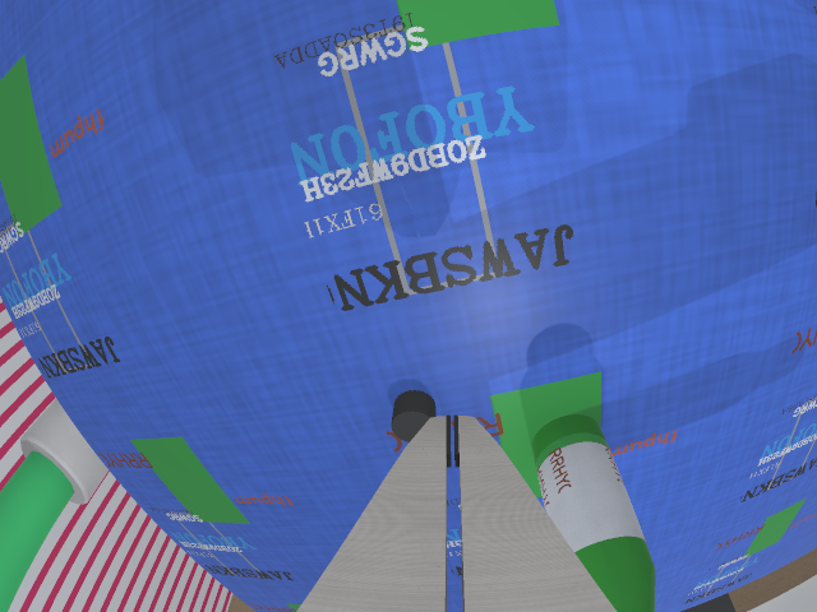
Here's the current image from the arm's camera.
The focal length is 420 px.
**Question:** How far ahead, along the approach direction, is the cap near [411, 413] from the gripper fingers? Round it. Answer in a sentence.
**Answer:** I'd say 2 inches.

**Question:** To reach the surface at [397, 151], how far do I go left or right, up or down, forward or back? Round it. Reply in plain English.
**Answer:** About 1 inch to the left, 3 inches up and 3 inches forward.

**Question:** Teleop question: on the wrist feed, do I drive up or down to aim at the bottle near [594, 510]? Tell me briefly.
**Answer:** Down, as the camera sees it.

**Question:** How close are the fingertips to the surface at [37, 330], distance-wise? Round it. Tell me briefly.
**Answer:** Close to 12 inches.

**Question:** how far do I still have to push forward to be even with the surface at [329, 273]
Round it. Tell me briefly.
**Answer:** 3 inches from the fingertips.

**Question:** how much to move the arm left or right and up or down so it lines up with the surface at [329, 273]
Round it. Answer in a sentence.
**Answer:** Go 2 inches to the left and 1 inch up.

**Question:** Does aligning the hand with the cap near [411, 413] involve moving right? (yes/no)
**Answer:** No.

